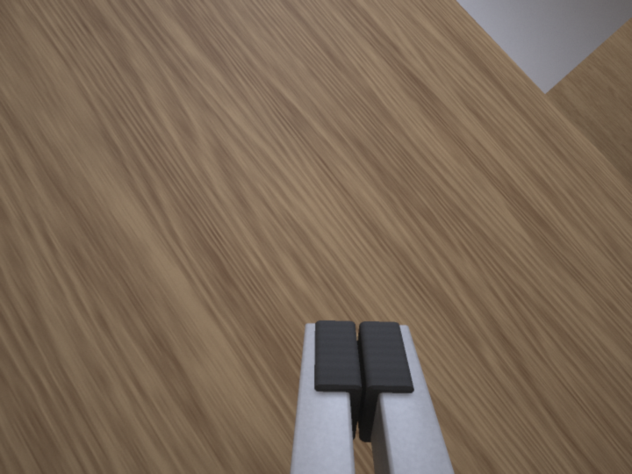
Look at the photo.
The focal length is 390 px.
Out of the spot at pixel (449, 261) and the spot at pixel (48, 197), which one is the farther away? spot at pixel (449, 261)
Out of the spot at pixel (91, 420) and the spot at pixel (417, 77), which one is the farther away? spot at pixel (417, 77)
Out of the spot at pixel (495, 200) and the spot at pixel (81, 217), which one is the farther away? spot at pixel (495, 200)
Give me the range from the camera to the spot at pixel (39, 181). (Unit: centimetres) 16.8
